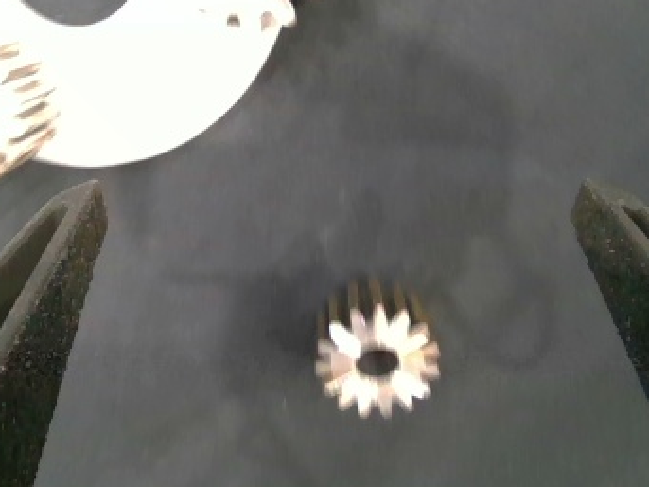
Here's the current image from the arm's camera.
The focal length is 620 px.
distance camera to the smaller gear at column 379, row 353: 21.7 centimeters
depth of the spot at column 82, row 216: 10.8 centimeters
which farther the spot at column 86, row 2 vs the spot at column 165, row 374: the spot at column 165, row 374
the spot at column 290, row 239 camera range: 22.2 centimeters
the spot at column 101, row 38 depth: 18.7 centimeters
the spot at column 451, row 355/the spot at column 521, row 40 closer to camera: the spot at column 521, row 40
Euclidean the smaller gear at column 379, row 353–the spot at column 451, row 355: 3.9 centimeters
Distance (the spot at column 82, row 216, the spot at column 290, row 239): 11.8 centimeters
